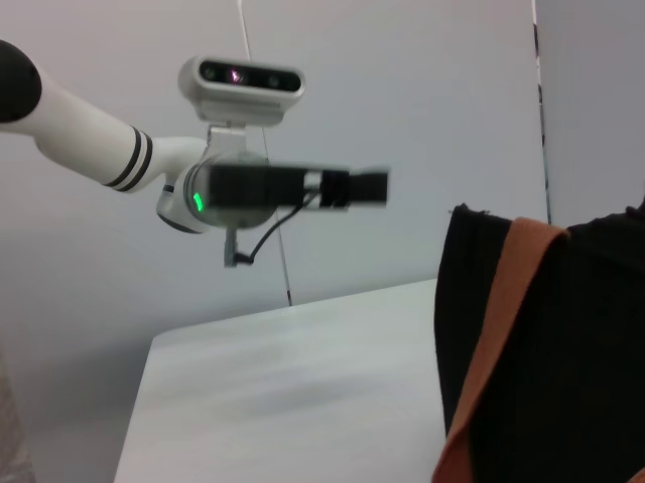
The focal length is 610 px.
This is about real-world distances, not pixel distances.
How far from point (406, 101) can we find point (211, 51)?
276 millimetres

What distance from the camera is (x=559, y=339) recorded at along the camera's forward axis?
0.27m

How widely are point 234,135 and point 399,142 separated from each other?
40.1cm

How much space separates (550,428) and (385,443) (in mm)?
234

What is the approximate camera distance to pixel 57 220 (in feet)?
2.68

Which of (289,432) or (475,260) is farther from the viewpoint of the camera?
(289,432)

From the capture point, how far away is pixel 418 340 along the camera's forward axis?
68.3 centimetres

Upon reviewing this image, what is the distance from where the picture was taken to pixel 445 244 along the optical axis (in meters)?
0.33

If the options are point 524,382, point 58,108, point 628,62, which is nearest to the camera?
point 524,382

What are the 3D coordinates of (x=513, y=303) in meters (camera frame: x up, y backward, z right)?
(-0.028, -0.286, 0.086)

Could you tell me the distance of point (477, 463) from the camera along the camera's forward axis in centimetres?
32.7

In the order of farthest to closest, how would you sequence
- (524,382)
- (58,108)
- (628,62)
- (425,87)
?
(425,87) → (628,62) → (58,108) → (524,382)

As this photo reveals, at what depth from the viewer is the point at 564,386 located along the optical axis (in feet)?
0.88

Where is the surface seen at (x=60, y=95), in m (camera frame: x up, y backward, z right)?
(0.114, -0.474, -0.206)

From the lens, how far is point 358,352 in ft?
2.21

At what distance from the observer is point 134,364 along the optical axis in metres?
0.87

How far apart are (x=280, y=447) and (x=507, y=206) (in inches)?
22.60

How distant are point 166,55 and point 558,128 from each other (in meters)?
0.55

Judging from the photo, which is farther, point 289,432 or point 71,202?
point 71,202

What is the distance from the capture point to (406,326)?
729 millimetres

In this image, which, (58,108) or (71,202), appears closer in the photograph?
(58,108)

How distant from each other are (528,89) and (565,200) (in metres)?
0.17

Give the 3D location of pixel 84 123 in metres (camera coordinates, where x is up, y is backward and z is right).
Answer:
(0.095, -0.490, -0.195)
